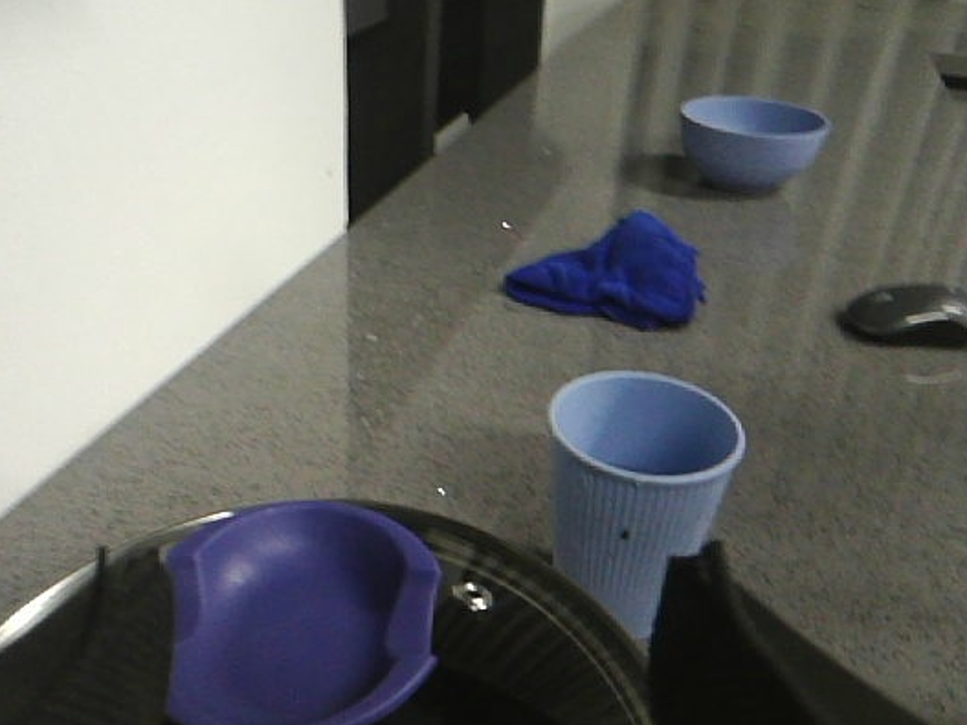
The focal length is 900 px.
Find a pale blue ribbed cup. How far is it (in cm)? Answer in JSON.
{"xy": [648, 448], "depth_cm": 43.1}
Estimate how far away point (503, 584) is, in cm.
26.1
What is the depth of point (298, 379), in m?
0.616
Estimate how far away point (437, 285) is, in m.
0.749
